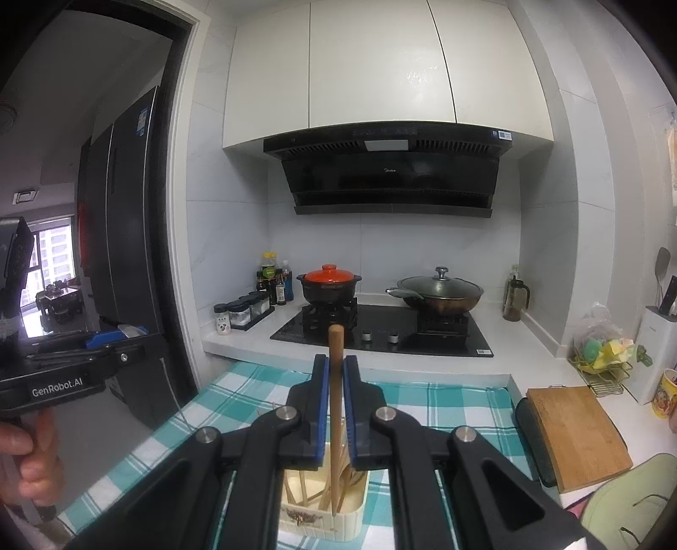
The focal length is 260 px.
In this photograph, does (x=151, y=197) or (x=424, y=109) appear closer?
(x=424, y=109)

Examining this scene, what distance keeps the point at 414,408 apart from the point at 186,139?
107.3cm

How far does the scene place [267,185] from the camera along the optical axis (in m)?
1.235

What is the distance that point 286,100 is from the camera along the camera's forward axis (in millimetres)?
749

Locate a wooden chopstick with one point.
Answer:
(335,339)

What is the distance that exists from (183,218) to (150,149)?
32.0 cm

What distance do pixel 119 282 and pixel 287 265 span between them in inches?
33.51

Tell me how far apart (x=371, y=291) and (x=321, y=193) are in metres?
0.516

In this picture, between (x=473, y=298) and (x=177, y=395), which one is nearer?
(x=473, y=298)

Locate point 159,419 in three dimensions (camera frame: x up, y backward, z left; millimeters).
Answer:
(-717, -1093, 980)

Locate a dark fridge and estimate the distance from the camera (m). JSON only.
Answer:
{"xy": [123, 237], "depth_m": 0.820}

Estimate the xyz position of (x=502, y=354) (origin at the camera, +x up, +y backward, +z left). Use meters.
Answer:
(-0.197, -0.688, -0.535)

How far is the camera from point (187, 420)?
1.722 ft

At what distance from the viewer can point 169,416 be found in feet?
3.355

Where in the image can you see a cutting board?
[576,432]

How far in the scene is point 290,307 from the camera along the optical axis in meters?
1.214

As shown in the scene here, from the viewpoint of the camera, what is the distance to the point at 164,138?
0.623 meters

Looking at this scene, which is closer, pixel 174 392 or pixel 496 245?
pixel 174 392

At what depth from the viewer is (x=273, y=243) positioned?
51.95 inches

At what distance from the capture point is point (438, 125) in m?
0.659
